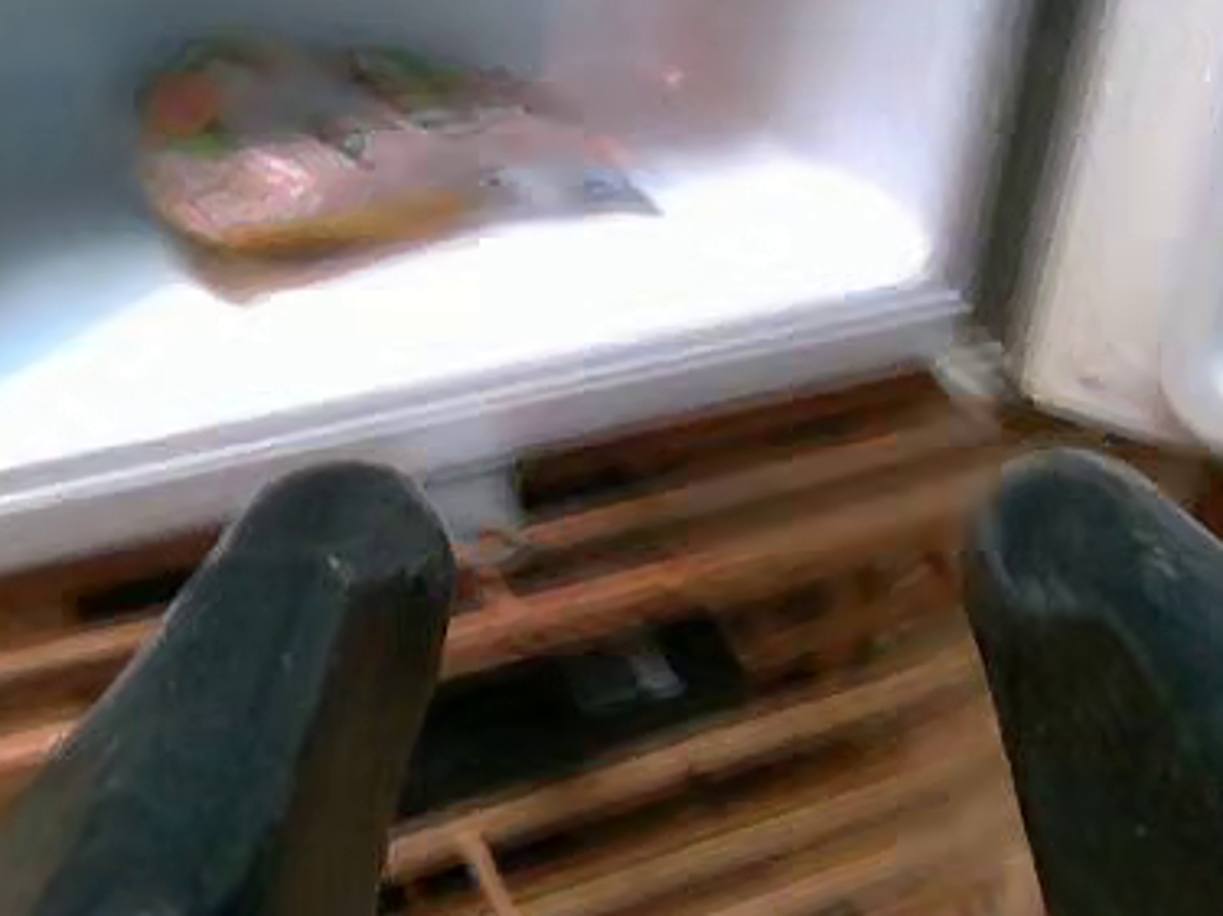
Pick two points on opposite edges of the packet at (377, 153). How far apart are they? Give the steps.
Physical size: about 18.0 cm
Opposite edges: (141, 153), (614, 153)
Apparent size = 614 - 141 = 473 px
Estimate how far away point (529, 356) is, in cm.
41.1
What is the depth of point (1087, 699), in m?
0.078
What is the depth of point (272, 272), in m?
0.437
